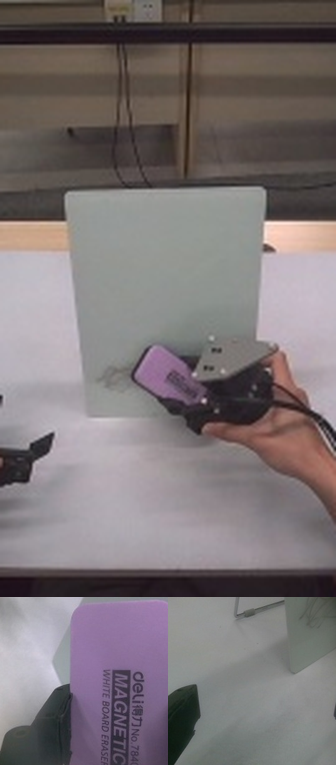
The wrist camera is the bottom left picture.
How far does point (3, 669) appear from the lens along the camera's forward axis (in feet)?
0.662

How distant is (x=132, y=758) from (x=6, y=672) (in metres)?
0.160

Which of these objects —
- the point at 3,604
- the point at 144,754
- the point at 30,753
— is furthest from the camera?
the point at 3,604

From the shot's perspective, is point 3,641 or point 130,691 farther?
point 3,641

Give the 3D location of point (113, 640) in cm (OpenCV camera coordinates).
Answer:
(1.3, -1.8, 8.4)

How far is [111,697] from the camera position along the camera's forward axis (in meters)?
0.084

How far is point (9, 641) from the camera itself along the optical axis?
0.230 m

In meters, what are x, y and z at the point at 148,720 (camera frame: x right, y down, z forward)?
(0.028, 0.018, 0.080)

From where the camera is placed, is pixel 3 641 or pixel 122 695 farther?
pixel 3 641

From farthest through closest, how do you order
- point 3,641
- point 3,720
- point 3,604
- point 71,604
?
point 71,604 > point 3,604 > point 3,641 > point 3,720

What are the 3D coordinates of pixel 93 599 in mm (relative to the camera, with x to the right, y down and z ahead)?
(8, -68, 160)

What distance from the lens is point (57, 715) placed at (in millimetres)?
71

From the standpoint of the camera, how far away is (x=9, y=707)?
0.174 m

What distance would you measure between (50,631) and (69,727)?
0.629ft

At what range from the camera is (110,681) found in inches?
3.31

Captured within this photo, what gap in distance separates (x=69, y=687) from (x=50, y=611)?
22.4 cm

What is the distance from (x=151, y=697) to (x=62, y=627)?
0.208 meters

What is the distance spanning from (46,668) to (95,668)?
13.3 centimetres

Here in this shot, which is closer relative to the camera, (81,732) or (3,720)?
(81,732)

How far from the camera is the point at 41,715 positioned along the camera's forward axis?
0.241ft

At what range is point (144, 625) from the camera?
0.265 feet

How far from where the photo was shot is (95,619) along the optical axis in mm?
86
